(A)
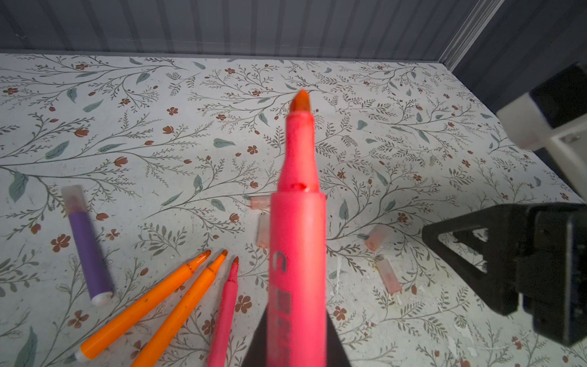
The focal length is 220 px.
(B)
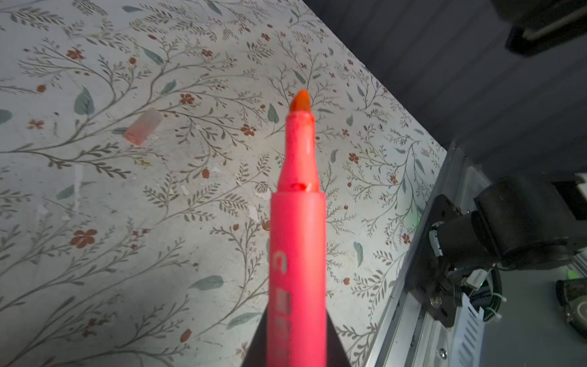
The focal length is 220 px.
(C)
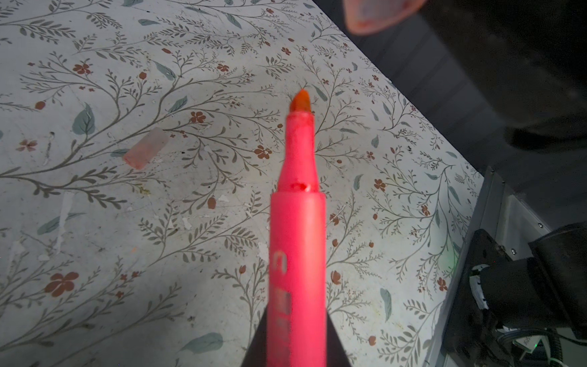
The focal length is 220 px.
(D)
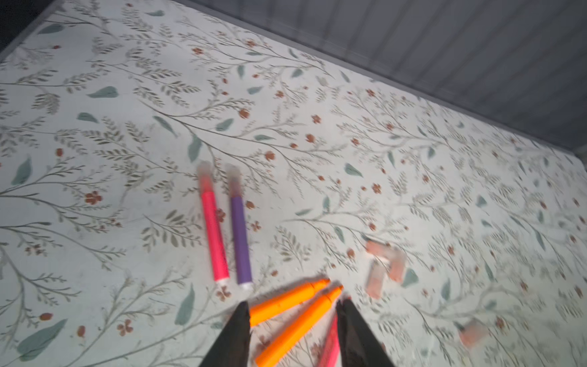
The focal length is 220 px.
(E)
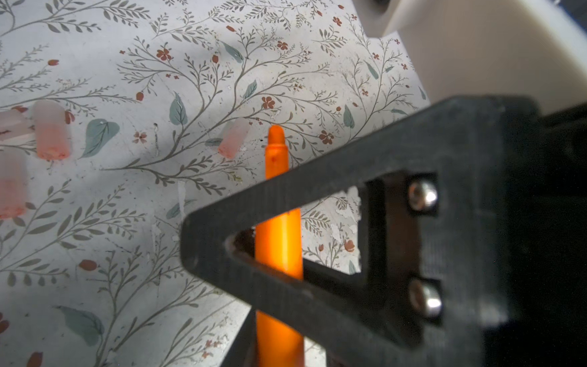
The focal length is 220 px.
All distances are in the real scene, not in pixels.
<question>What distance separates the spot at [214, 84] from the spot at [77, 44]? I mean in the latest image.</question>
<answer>approx 0.109 meters</answer>
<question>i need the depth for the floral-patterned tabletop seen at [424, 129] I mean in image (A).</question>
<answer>0.459 meters from the camera.</answer>
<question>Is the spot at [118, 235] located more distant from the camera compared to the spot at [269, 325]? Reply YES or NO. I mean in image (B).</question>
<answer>YES</answer>
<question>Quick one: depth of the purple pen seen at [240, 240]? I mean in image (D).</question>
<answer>0.252 meters.</answer>
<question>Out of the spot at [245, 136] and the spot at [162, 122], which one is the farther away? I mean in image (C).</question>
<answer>The spot at [245, 136].</answer>
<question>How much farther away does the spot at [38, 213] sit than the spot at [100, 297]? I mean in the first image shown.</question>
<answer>0.039 meters, approximately.</answer>
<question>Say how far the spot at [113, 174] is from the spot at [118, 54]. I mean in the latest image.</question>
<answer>Around 0.107 meters, point to point.</answer>
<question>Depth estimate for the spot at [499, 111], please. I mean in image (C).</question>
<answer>Somewhere near 0.066 meters.</answer>
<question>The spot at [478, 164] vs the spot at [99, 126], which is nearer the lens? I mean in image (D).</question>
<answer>The spot at [99, 126] sits closer.</answer>
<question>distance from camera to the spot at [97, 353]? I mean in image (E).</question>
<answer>Close to 0.135 meters.</answer>
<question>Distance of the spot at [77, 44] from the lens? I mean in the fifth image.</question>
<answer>Roughly 0.189 meters from the viewpoint.</answer>
